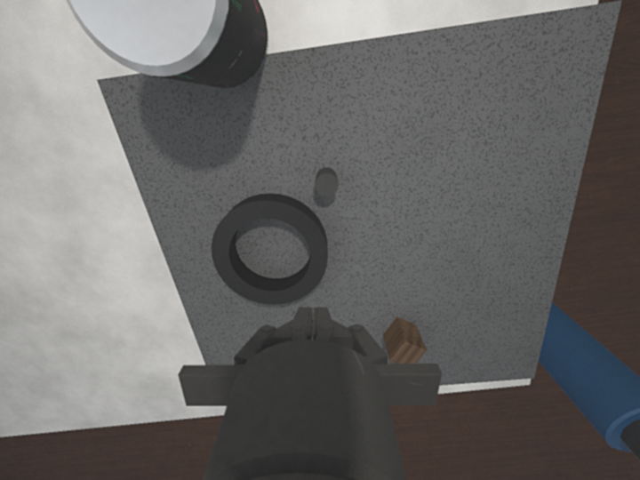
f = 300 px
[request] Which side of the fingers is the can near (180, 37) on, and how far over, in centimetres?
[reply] Left 6.0 centimetres.
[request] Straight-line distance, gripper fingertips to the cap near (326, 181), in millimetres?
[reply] ~119 millimetres.
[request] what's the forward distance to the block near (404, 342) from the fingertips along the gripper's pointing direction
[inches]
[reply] ~3.9 inches.
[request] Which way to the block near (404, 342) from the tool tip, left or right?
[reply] Right.
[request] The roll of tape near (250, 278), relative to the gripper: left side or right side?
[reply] Left.
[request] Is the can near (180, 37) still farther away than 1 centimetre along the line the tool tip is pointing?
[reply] Yes.
